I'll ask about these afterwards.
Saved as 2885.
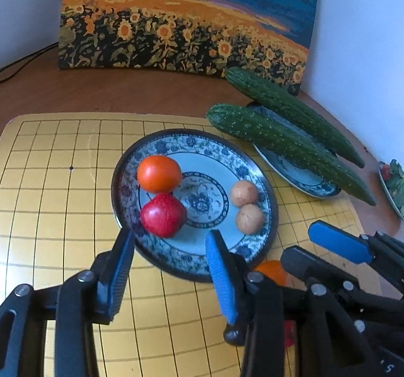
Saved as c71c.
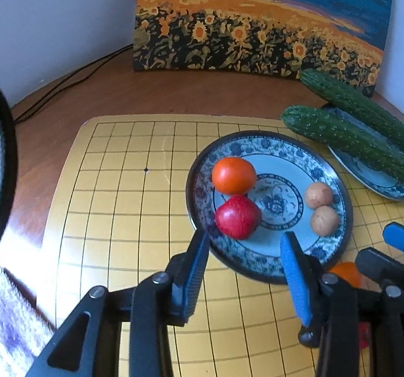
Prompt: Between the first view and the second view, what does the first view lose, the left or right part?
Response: left

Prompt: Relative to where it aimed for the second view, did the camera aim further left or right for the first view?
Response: right

